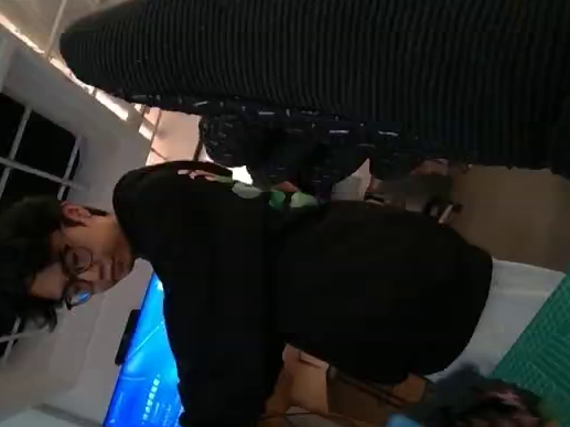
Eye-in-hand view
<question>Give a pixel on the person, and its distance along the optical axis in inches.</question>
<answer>288,295, 24.5 in</answer>
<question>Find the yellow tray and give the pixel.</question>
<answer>I can't see the yellow tray here.</answer>
